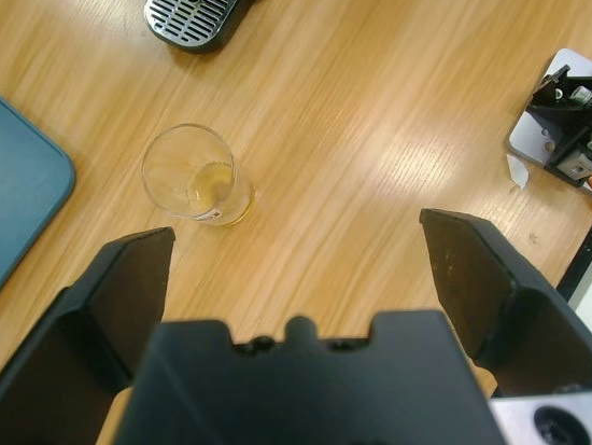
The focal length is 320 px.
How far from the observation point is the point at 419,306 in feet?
0.98

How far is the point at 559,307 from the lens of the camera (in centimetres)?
6.4

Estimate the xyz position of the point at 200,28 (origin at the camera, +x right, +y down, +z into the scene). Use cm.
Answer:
(-9.0, -18.3, 32.1)

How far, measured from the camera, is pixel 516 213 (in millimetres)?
300

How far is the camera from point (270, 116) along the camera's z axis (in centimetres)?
33.2

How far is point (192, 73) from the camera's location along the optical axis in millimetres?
345

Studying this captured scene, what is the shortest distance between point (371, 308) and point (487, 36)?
0.29 metres

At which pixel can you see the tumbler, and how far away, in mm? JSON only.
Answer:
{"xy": [192, 177], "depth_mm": 306}

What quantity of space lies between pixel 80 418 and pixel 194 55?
1.169ft

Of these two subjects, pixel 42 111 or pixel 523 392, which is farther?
pixel 42 111

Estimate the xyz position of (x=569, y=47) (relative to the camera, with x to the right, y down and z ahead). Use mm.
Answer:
(266, -169, 315)

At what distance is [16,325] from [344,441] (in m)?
0.42

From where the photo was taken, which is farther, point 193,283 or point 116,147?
point 116,147

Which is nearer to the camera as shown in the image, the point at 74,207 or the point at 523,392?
the point at 523,392

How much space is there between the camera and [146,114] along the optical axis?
1.128ft

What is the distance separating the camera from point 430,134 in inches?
12.46

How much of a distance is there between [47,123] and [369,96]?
34.1 cm

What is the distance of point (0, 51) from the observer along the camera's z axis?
369 mm
